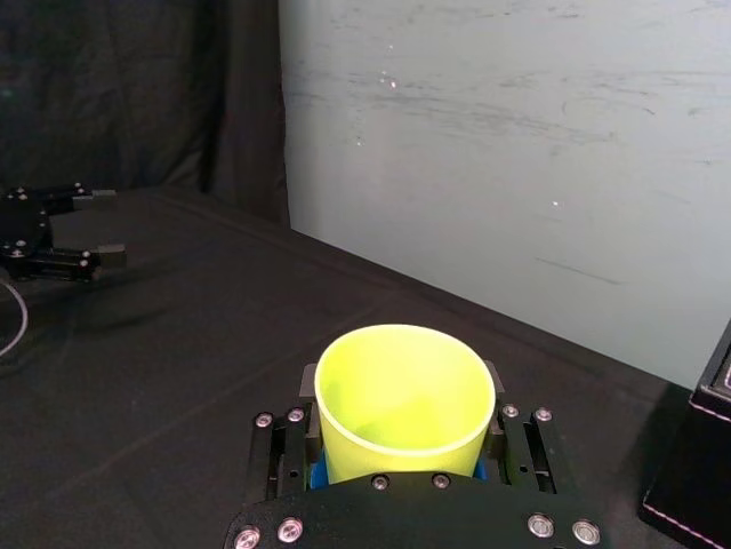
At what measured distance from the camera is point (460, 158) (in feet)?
2.367

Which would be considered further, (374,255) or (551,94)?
(374,255)

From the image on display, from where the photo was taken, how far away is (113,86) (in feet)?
2.366

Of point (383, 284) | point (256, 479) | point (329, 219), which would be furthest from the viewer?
point (329, 219)

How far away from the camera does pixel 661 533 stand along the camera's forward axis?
24.3 centimetres

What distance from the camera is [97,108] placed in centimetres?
71.8

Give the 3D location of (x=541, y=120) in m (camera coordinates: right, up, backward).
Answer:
(0.236, 0.221, -0.614)

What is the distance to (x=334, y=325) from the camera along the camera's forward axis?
0.424 m

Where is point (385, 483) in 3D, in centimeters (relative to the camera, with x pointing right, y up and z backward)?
(0.4, -5.6, -12.5)

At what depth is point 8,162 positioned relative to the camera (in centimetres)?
66.9

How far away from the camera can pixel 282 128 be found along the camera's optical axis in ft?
3.011

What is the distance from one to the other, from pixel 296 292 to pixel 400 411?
31.0 cm

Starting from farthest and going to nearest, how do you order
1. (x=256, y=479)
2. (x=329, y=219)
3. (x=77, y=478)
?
(x=329, y=219) → (x=77, y=478) → (x=256, y=479)

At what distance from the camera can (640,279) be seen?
0.587 m

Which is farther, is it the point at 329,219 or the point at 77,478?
the point at 329,219

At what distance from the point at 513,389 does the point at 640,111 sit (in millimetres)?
401

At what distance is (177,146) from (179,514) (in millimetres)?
733

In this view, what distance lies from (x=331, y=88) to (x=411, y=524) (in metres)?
0.881

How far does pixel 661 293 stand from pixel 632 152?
0.601 feet

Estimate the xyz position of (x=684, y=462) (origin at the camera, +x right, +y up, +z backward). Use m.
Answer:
(0.157, -0.090, -0.222)

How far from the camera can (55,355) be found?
374 mm

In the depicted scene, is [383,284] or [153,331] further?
[383,284]

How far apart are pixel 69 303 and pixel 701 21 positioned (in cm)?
71.5
